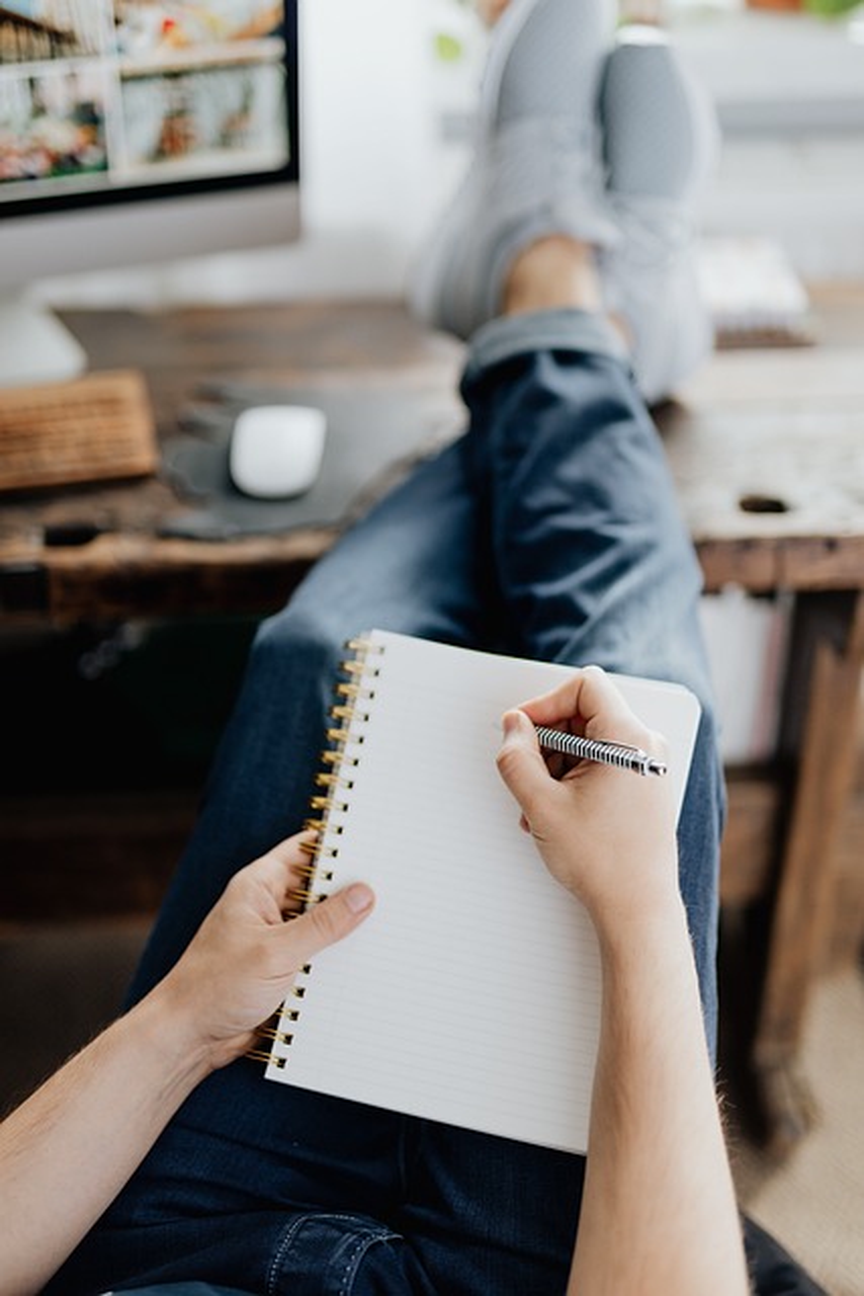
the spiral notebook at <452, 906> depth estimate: 0.894 m
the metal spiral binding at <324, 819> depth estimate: 0.906 m
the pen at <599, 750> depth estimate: 0.836 m
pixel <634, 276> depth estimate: 1.227 m
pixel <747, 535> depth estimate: 1.090 m
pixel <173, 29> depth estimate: 1.160 m
